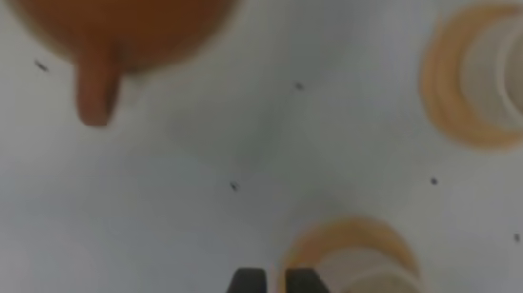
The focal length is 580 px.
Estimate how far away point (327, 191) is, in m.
0.290
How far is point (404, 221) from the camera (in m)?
0.299
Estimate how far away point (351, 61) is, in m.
0.287
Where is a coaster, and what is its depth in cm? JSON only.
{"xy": [451, 112], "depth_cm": 29.2}
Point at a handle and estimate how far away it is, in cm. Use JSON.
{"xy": [101, 88], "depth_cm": 21.7}
